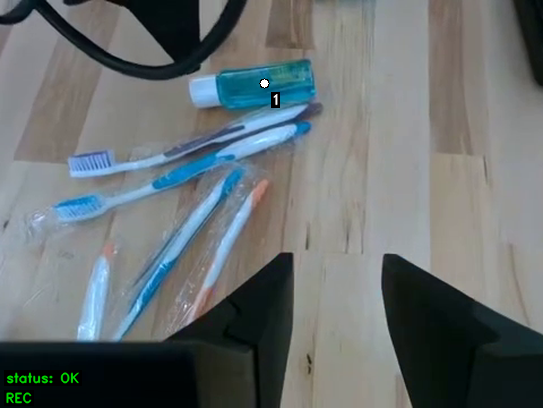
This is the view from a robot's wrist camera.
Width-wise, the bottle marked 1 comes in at 1.1 inches.
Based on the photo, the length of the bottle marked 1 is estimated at 3.6 inches.
